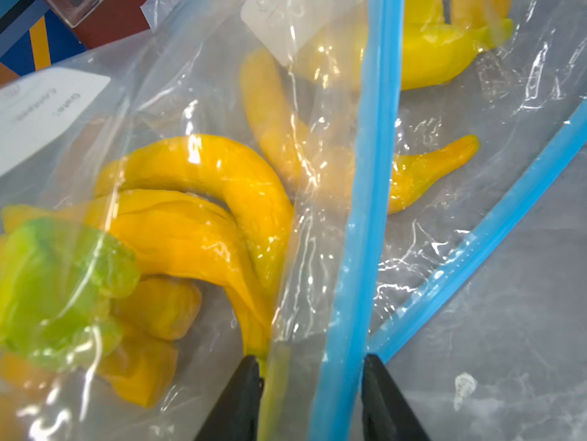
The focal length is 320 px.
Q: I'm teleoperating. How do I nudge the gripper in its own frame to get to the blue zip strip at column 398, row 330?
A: Go 4.1 cm right, 3.4 cm down and 4.4 cm forward.
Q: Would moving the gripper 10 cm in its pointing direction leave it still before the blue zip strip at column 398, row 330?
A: no
